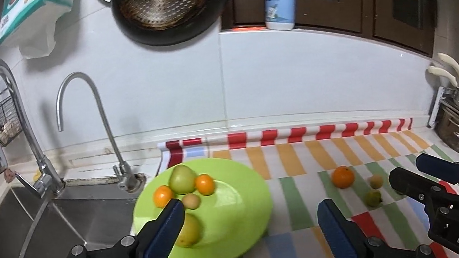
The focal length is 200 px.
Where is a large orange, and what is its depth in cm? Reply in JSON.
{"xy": [343, 177], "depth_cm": 31.3}
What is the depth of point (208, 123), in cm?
42.2
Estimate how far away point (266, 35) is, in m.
0.34
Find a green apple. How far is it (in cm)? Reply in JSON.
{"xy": [182, 179], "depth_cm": 30.2}
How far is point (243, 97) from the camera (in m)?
0.40
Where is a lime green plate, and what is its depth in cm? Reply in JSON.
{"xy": [234, 216], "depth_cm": 28.4}
